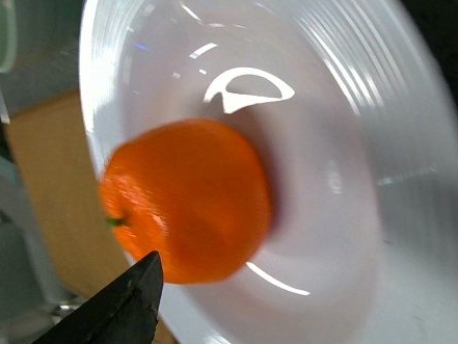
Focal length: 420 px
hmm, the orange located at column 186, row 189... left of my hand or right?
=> left
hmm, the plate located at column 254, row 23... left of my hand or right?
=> left
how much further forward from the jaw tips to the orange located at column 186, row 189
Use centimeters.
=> about 5.4 centimeters
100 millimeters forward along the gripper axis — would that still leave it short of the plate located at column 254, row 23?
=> no
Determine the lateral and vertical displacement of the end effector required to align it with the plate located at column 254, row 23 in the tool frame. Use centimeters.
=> left 2.1 centimeters; up 4.1 centimeters
